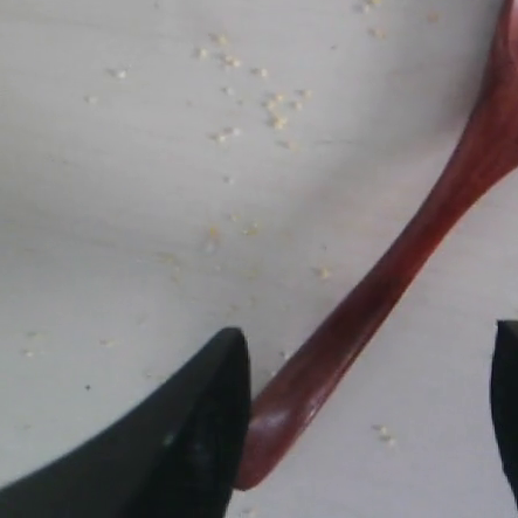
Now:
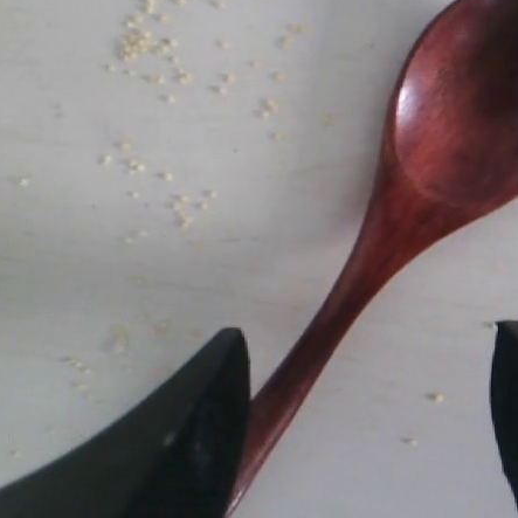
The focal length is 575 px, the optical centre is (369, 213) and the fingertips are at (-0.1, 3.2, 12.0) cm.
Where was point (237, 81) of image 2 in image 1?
out of view
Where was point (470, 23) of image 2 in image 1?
out of view
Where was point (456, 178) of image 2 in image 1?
out of view
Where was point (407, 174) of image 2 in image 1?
out of view
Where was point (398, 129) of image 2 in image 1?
[512, 23]
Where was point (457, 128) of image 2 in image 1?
out of view
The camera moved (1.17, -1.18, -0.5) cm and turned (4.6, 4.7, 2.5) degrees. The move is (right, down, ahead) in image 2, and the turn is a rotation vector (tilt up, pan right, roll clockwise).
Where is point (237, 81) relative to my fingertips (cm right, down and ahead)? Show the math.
Same point in image 1: out of view, so can't triangulate
Estimated depth ≈ 13.7 cm
Right of the camera = (x - centre x) * depth / focal length = (237 - 369) * 13.7 / 575 = -3.1 cm
Down from the camera = (y - centre y) * depth / focal length = (81 - 213) * 13.7 / 575 = -3.1 cm
Offset = (right, down, depth) - fingertips = (-3.1, -3.1, 13.7) - (-0.1, 3.2, 12.0) = (-3.0, -6.3, 1.7) cm
Is that point where the fingertips would close? no
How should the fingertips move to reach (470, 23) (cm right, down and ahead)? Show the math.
Same point in image 1: out of view, so can't triangulate
Estimated depth ≈ 12.6 cm
Right of the camera = (x - centre x) * depth / focal length = (470 - 369) * 12.6 / 575 = 2.2 cm
Down from the camera = (y - centre y) * depth / focal length = (23 - 213) * 12.6 / 575 = -4.2 cm
Offset = (right, down, depth) - fingertips = (2.2, -4.2, 12.6) - (-0.1, 3.2, 12.0) = (2.3, -7.4, 0.6) cm
Is that point where the fingertips would close? no
